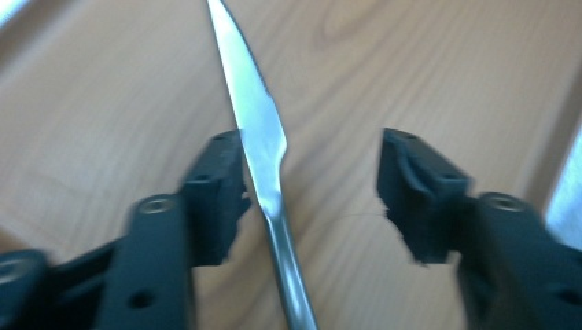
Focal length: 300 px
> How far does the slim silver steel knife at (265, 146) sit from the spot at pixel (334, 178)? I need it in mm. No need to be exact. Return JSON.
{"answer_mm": 37}
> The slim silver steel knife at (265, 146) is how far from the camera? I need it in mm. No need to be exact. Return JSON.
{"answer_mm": 146}
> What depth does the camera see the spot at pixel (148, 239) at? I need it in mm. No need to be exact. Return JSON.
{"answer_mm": 62}
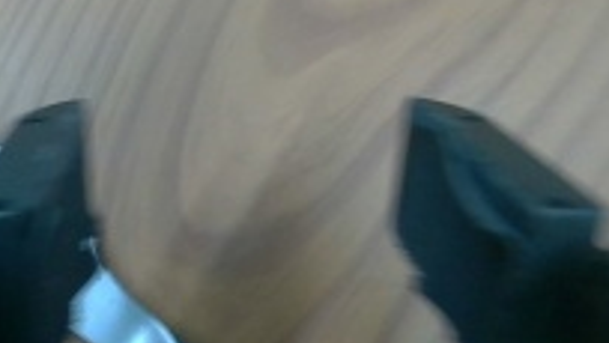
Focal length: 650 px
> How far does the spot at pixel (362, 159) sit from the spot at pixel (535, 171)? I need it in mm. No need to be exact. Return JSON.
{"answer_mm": 56}
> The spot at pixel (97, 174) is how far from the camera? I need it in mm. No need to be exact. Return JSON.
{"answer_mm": 130}
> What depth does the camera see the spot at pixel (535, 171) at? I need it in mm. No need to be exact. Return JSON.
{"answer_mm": 86}
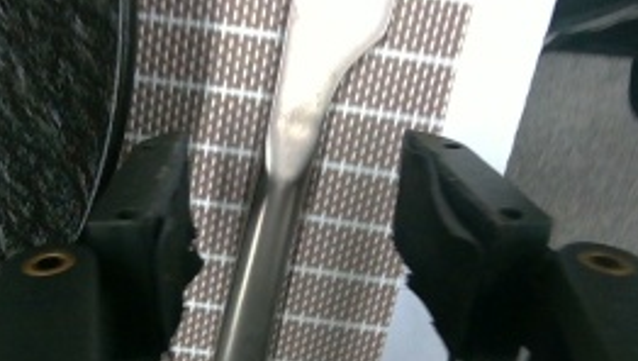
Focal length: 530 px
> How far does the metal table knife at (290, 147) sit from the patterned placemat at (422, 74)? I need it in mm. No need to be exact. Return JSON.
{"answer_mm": 32}
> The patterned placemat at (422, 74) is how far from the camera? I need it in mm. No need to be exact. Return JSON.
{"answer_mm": 115}
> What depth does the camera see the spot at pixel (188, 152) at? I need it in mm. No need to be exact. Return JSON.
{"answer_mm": 114}
